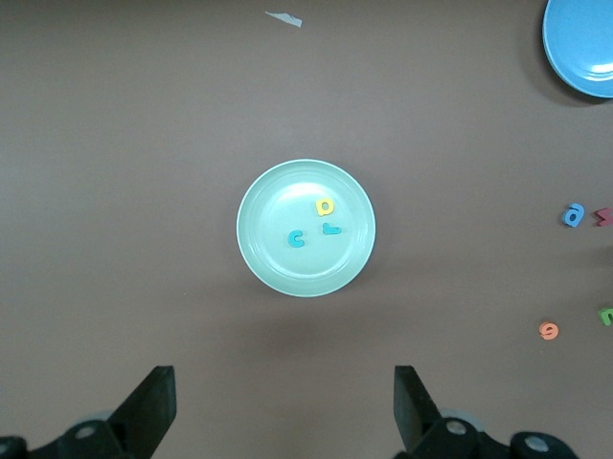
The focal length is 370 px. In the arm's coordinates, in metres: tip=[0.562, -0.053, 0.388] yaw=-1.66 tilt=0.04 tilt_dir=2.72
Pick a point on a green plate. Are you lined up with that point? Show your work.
Green plate: at (305, 222)
Going straight down, the gripper lands at: (306, 242)
Gap right in the image ≈ -0.001 m
Gap up in the image ≈ 0.030 m
Image right, in the arm's axes = (cos(yaw), sin(yaw)) = (cos(-1.66), sin(-1.66)) = (-0.089, -0.996)
Image up, in the arm's axes = (-sin(yaw), cos(yaw)) = (0.996, -0.089)
Move = gap right * image right + gap up * image up = -0.001 * (-0.089, -0.996) + 0.030 * (0.996, -0.089) = (0.030, -0.002) m
New position = tip + move = (0.562, -0.053) + (0.030, -0.002) = (0.592, -0.055) m
Length of the move = sqrt(0.030^2 + (-0.002)^2) = 0.030 m
Lined up (within 0.02 m)? 0.030 >= 0.02, so no
